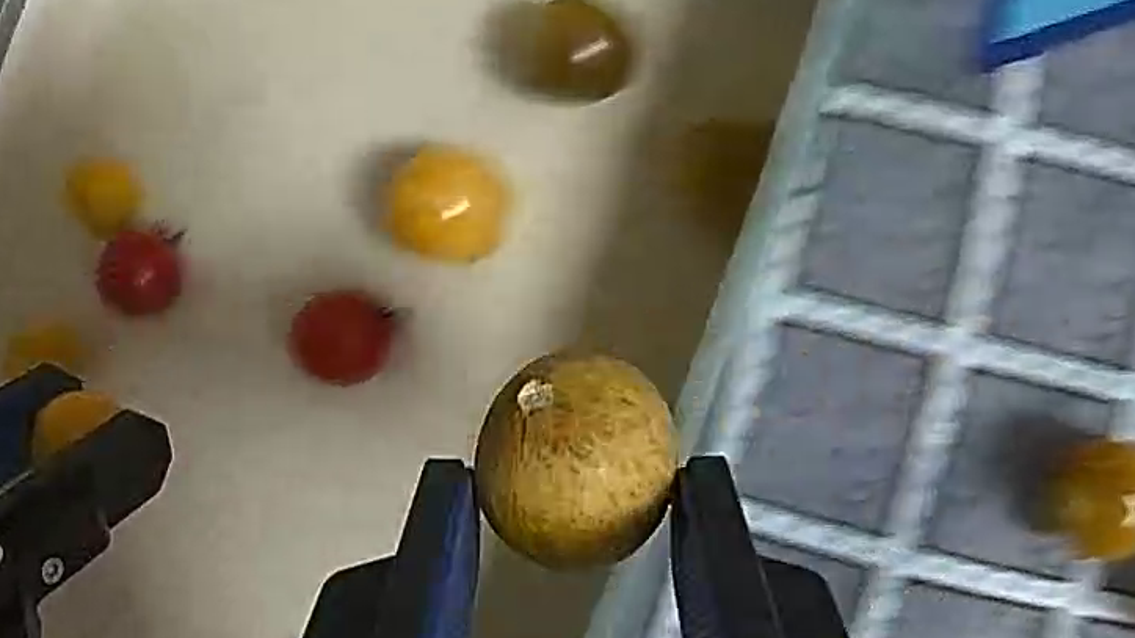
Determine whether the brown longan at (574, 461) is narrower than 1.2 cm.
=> no
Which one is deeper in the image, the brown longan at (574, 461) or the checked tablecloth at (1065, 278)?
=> the checked tablecloth
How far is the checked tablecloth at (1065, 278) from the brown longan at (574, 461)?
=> approx. 11.5 cm
